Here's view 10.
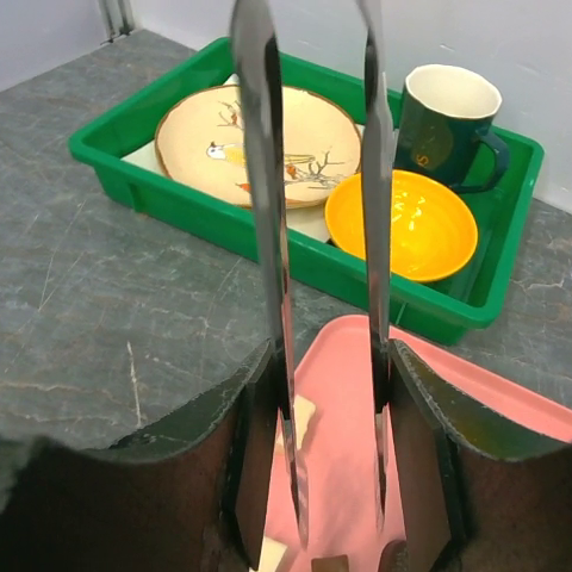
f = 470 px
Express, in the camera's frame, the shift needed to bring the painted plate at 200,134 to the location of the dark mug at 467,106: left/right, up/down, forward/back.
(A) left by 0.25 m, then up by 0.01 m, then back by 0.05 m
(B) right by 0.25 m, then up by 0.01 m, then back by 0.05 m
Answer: B
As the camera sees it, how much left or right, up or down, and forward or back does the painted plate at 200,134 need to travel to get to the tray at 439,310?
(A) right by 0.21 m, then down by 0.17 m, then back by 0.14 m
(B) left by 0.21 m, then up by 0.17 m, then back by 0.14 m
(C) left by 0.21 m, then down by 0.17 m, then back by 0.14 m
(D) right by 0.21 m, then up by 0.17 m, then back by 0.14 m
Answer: A
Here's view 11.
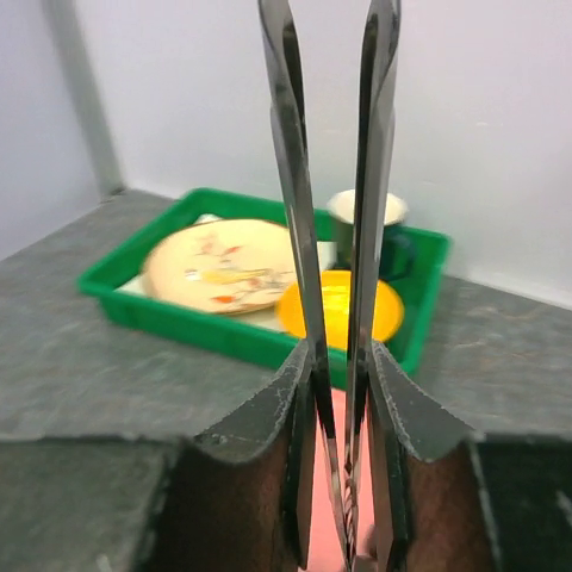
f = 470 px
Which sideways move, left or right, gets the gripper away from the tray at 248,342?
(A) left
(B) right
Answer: B
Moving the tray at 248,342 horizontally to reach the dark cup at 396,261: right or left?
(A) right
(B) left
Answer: A
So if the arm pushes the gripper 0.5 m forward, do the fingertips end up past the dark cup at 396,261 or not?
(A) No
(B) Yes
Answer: B
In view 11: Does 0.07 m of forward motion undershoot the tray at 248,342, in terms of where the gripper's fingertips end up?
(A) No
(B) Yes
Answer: B
